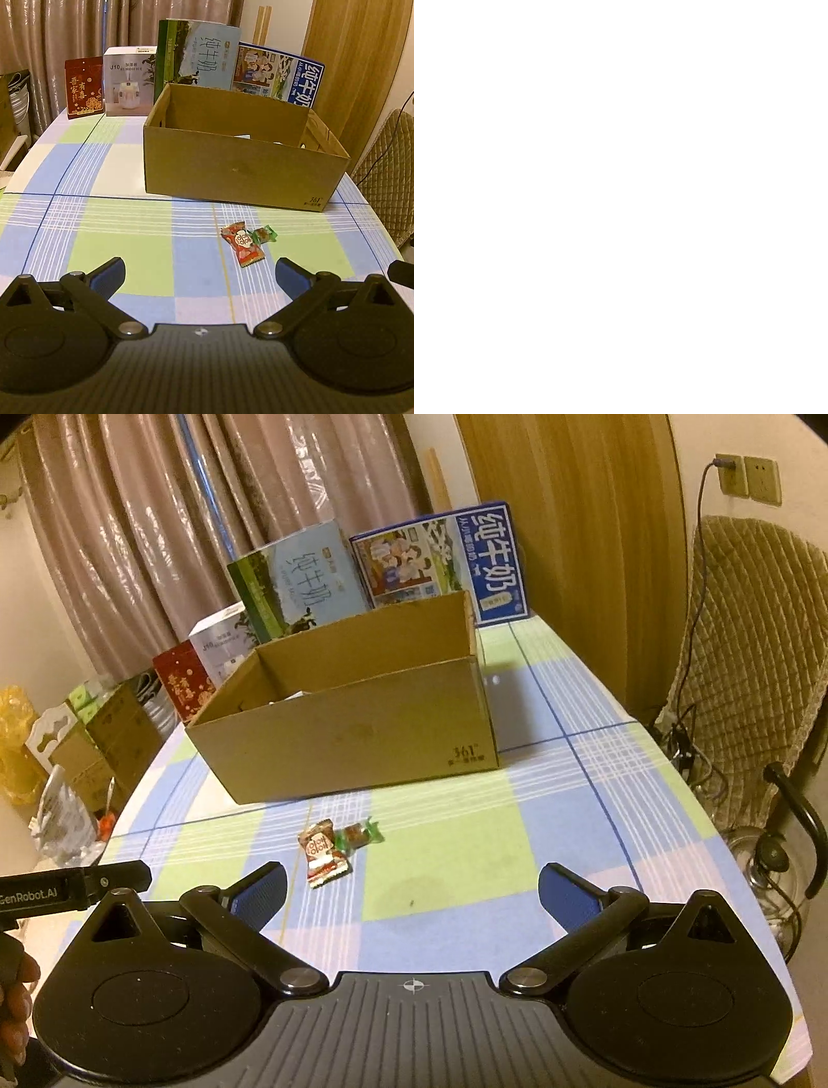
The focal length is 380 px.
Q1. What is the distance between the wooden panel near (569, 519) and the point at (476, 572), measured point to point?
A1. roughly 26.7 cm

Q2. Is the wooden panel near (569, 519) or the point at (99, 851) the nearer one?
A2. the wooden panel near (569, 519)

Q3. Now find how far the point at (152, 639) is from the point at (155, 869).
A3. roughly 151.2 cm

Q4. Taking 80 cm as the threshold, is the point at (155, 869) beyond it from the camera?
A4. no

Q5. depth from camera for the point at (196, 906)
A5. roughly 7.6 cm

